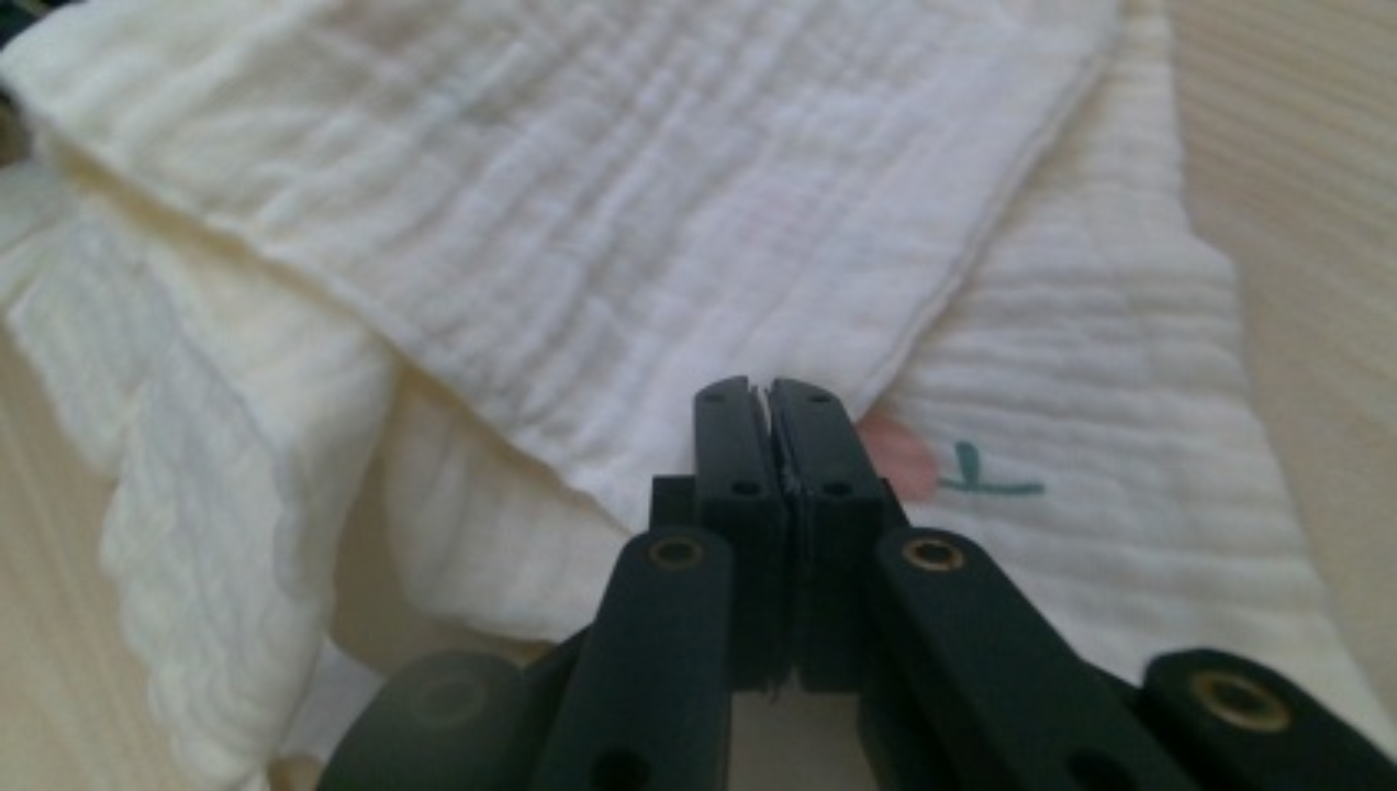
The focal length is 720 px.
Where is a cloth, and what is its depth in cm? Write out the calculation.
Location: (410, 232)
Opposite edges: (54, 398), (1236, 356)
Apparent span = sqrt((1236 - 54)^2 + (398 - 356)^2) = 1183 px
True span: about 21.4 cm
Distance from the camera = focal length * true span / apparent span = 720 * 21.4 / 1183 = 13.0 cm
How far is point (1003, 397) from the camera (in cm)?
9.9
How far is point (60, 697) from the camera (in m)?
0.122
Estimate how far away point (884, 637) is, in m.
0.068
